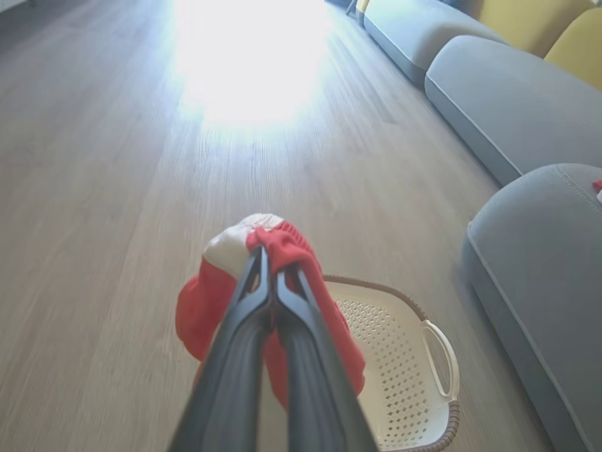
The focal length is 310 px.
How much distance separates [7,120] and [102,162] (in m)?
0.306

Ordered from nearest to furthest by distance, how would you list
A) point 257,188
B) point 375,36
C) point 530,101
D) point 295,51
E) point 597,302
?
point 597,302 < point 257,188 < point 530,101 < point 295,51 < point 375,36

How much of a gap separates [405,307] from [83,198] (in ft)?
2.279

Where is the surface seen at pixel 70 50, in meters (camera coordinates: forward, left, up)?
(1.042, 0.864, 0.658)

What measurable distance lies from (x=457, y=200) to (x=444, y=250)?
0.274m

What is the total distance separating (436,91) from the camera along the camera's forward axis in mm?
1538

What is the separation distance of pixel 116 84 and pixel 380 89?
1.228 m

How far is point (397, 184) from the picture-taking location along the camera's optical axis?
102.6 centimetres

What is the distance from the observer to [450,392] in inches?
16.53

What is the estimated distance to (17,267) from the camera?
0.506 m

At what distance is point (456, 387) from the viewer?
41.9 cm

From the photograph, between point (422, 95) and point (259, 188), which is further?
point (422, 95)

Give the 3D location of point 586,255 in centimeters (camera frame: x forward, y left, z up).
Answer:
(51.0, -46.4, -4.8)

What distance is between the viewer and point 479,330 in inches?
27.90

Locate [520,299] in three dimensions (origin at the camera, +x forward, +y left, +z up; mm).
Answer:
(600, -416, -139)

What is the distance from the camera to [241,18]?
71.44 inches

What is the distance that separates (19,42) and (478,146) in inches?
71.53

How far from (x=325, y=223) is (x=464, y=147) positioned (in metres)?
0.918

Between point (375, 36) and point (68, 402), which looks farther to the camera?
point (375, 36)

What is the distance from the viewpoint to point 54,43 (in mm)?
1044

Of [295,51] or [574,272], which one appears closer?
[574,272]

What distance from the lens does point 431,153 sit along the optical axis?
1243mm

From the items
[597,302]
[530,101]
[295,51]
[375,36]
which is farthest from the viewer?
[375,36]
